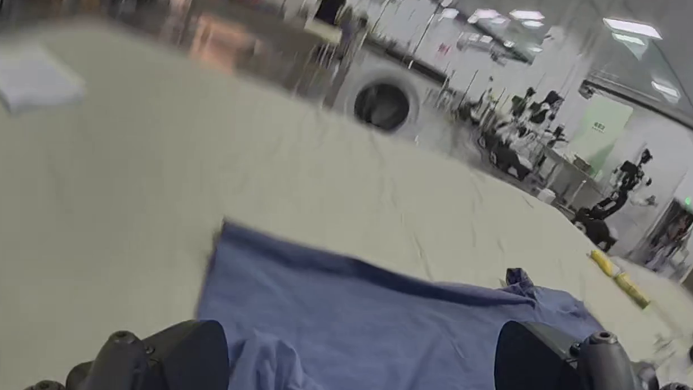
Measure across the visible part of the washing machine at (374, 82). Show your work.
Actual size ≈ 52.5 cm
Opposite edges: (347, 68), (421, 106)
Size in pixels = √((421 - 347)² + (106 - 68)²) = 83 px
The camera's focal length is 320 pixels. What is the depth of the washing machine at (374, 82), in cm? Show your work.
Distance from the camera = focal length × actual size / size in pixels = 320 × 52.5 / 83 = 202.4 cm
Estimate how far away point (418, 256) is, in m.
0.482
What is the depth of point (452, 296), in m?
0.405
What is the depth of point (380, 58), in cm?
181.6
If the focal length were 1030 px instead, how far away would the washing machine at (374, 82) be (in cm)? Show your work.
Distance from the camera = focal length × actual size / size in pixels = 1030 × 52.5 / 83 = 651.5 cm
